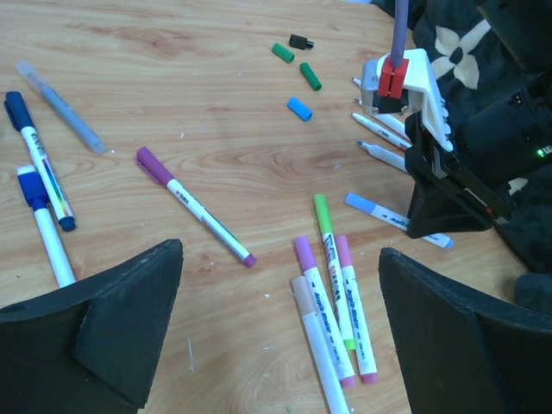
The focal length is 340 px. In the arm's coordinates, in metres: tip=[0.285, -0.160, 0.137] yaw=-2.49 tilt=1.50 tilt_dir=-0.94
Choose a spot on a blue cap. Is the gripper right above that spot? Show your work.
Blue cap: pixel (35, 194)
Going straight down, the gripper lands at: (232, 330)
Gap right in the image ≈ -0.157 m
Gap up in the image ≈ 0.077 m
Image right, in the arm's axes = (cos(yaw), sin(yaw)) = (cos(-2.49), sin(-2.49)) = (-0.795, -0.606)
Image up, in the arm's axes = (-sin(yaw), cos(yaw)) = (0.606, -0.795)
Move = gap right × image right + gap up × image up = -0.157 × (-0.795, -0.606) + 0.077 × (0.606, -0.795) = (0.171, 0.034) m
New position = tip + move = (0.285, -0.160) + (0.171, 0.034) = (0.456, -0.126) m
Distance to move = √(0.171² + 0.034²) = 0.174 m
Lined up (within 0.02 m)? 0.174 ≥ 0.02, so no
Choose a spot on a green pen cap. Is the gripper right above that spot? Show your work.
Green pen cap: pixel (321, 204)
Going straight down, the gripper lands at: (232, 330)
Gap right in the image ≈ 0.071 m
Gap up in the image ≈ 0.121 m
Image right, in the arm's axes = (cos(yaw), sin(yaw)) = (cos(-2.49), sin(-2.49)) = (-0.795, -0.606)
Image up, in the arm's axes = (-sin(yaw), cos(yaw)) = (0.606, -0.795)
Move = gap right × image right + gap up × image up = 0.071 × (-0.795, -0.606) + 0.121 × (0.606, -0.795) = (0.017, -0.139) m
New position = tip + move = (0.285, -0.160) + (0.017, -0.139) = (0.302, -0.299) m
Distance to move = √(0.017² + (-0.139)²) = 0.140 m
Lined up (within 0.02 m)? 0.140 ≥ 0.02, so no
